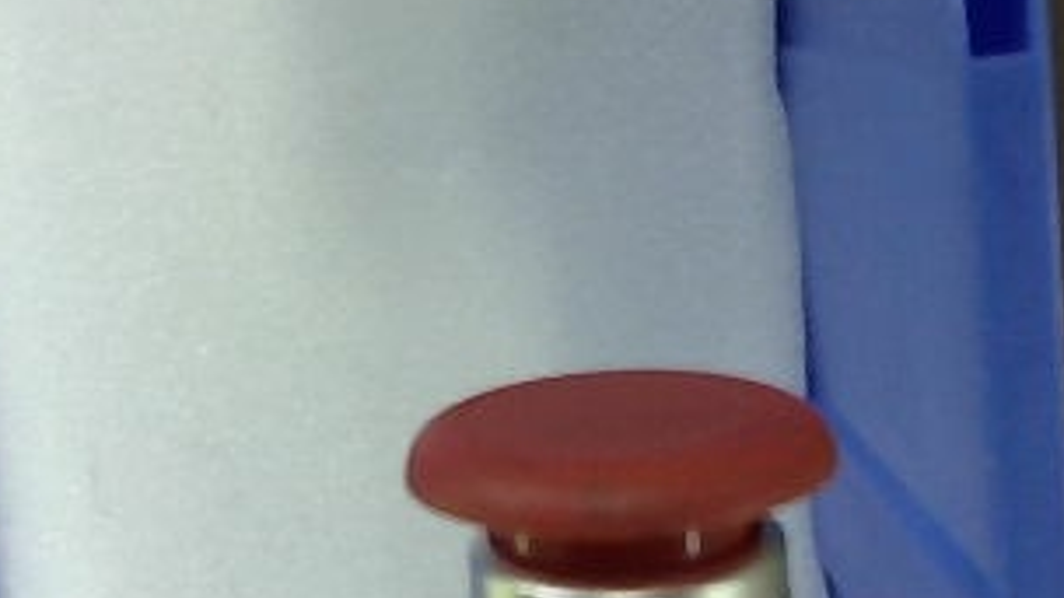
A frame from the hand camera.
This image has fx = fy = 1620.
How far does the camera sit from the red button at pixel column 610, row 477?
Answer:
0.13 m
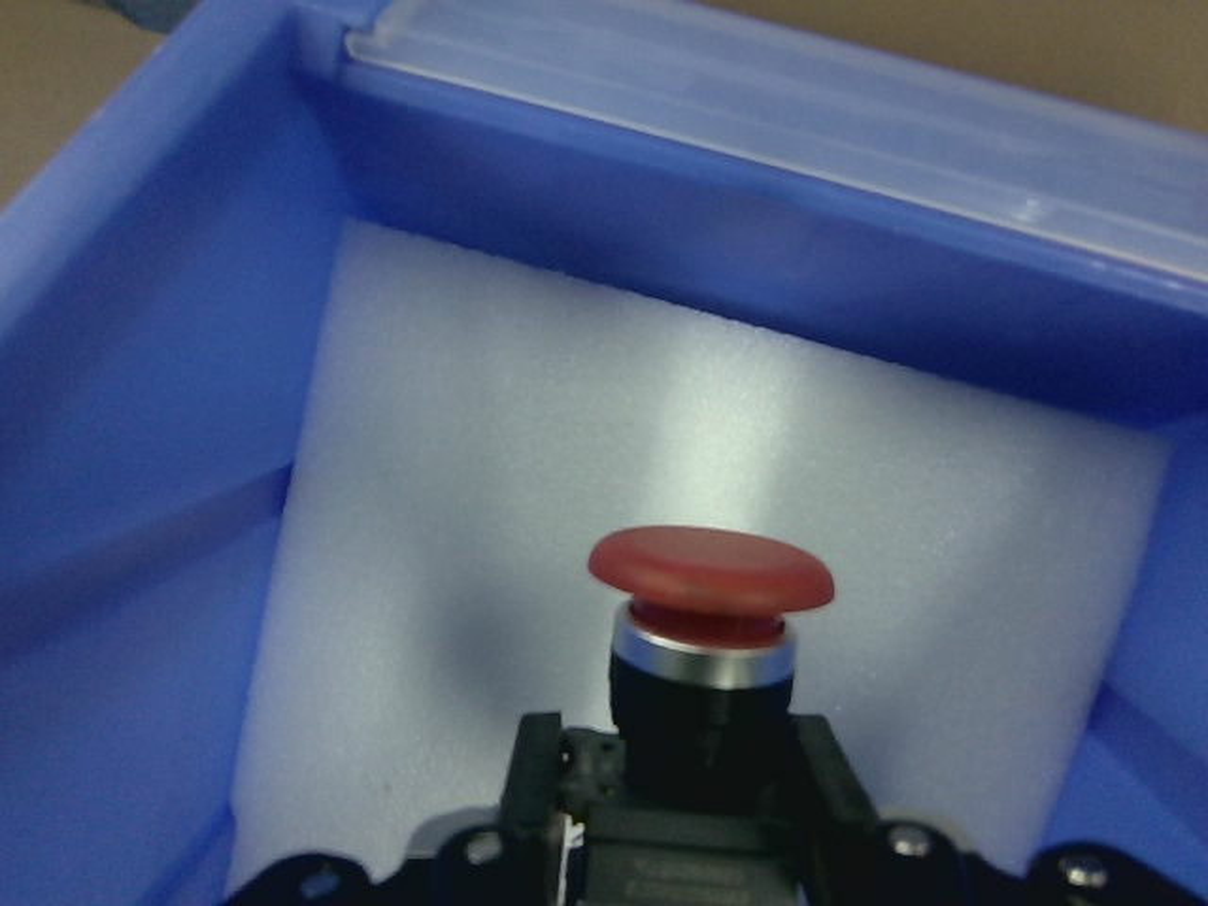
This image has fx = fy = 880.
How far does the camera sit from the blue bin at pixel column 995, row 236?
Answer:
0.14 m
